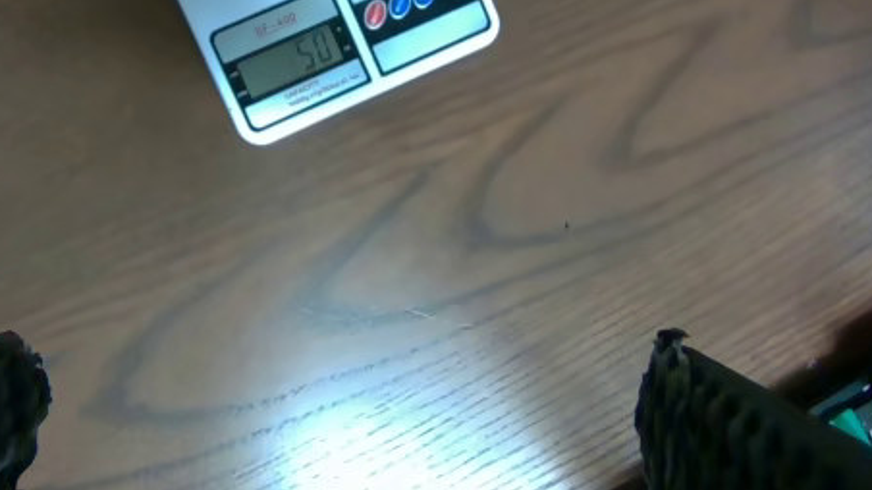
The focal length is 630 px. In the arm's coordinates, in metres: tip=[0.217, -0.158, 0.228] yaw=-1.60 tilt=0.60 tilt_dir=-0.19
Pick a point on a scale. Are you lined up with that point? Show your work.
Scale: pixel (332, 4)
Spot straight below the gripper: (296, 284)
Gap right in the image ≈ 0.014 m
Gap up in the image ≈ 0.143 m
Image right, in the arm's axes = (cos(yaw), sin(yaw)) = (cos(-1.60), sin(-1.60)) = (-0.029, -1.000)
Image up, in the arm's axes = (-sin(yaw), cos(yaw)) = (1.000, -0.029)
Move = gap right × image right + gap up × image up = 0.014 × (-0.029, -1.000) + 0.143 × (1.000, -0.029) = (0.143, -0.018) m
New position = tip + move = (0.217, -0.158) + (0.143, -0.018) = (0.360, -0.176) m
Length of the move = √(0.143² + (-0.018)²) = 0.144 m
Lined up (within 0.02 m)? 0.144 ≥ 0.02, so no
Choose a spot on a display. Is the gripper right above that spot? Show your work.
Display: pixel (307, 54)
Spot straight below the gripper: (296, 284)
Gap right in the image ≈ 0.002 m
Gap up in the image ≈ 0.117 m
Image right, in the arm's axes = (cos(yaw), sin(yaw)) = (cos(-1.60), sin(-1.60)) = (-0.029, -1.000)
Image up, in the arm's axes = (-sin(yaw), cos(yaw)) = (1.000, -0.029)
Move = gap right × image right + gap up × image up = 0.002 × (-0.029, -1.000) + 0.117 × (1.000, -0.029) = (0.117, -0.005) m
New position = tip + move = (0.217, -0.158) + (0.117, -0.005) = (0.334, -0.163) m
Length of the move = √(0.117² + (-0.005)²) = 0.117 m
Lined up (within 0.02 m)? 0.117 ≥ 0.02, so no
